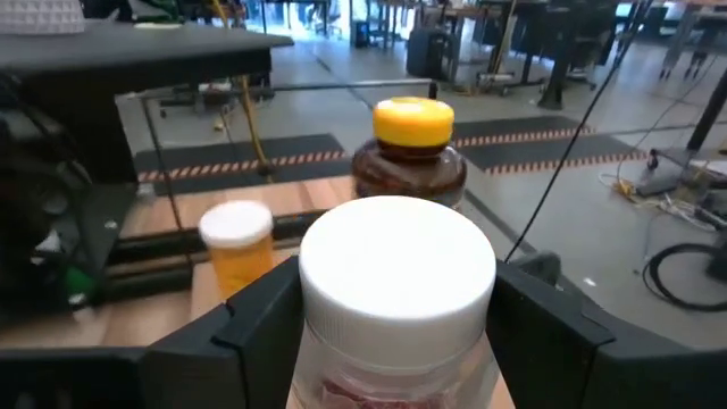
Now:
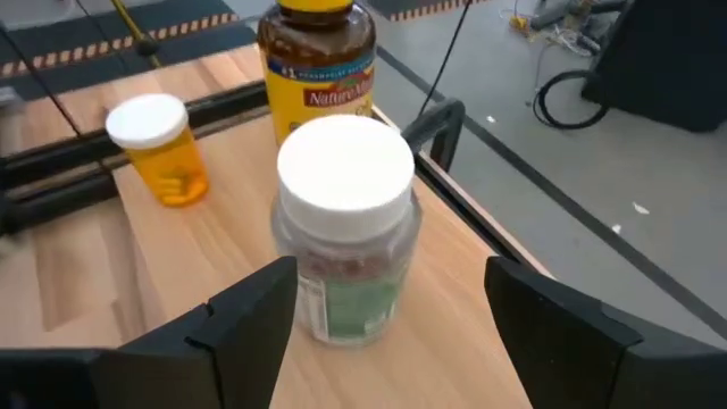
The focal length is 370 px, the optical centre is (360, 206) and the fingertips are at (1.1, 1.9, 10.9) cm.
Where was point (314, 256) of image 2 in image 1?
[339, 393]
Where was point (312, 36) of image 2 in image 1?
[403, 168]
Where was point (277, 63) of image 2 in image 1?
[364, 188]
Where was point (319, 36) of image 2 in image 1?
[409, 169]
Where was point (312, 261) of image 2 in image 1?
[337, 402]
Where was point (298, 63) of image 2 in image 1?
[385, 190]
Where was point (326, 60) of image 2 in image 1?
[413, 191]
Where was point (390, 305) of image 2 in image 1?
out of view
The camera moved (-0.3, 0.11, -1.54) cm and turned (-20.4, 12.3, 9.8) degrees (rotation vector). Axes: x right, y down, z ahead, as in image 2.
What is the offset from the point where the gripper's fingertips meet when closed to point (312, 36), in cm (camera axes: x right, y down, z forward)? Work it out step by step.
Same point in image 1: (403, 168)
Lens distortion: small, but the parallax is too slight for a reliable depth
Estimated depth ~ 20.3 cm
Right of the camera = (x - centre x) * depth / focal length = (312 - 360) * 20.3 / 370 = -2.6 cm
Down from the camera = (y - centre y) * depth / focal length = (36 - 206) * 20.3 / 370 = -9.3 cm
From the fingertips = (right, down, depth) - fingertips = (-2.6, -9.3, 20.3) - (1.1, 1.9, 10.9) = (-3.7, -11.2, 9.4) cm
Between the fingers? no
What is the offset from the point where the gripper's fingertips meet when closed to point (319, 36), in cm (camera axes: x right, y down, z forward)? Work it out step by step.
Same point in image 1: (409, 169)
Lens distortion: small, but the parallax is too slight for a reliable depth
Estimated depth ~ 20.4 cm
Right of the camera = (x - centre x) * depth / focal length = (319 - 360) * 20.4 / 370 = -2.3 cm
Down from the camera = (y - centre y) * depth / focal length = (36 - 206) * 20.4 / 370 = -9.4 cm
From the fingertips = (right, down, depth) - fingertips = (-2.3, -9.4, 20.4) - (1.1, 1.9, 10.9) = (-3.4, -11.3, 9.5) cm
Between the fingers? no
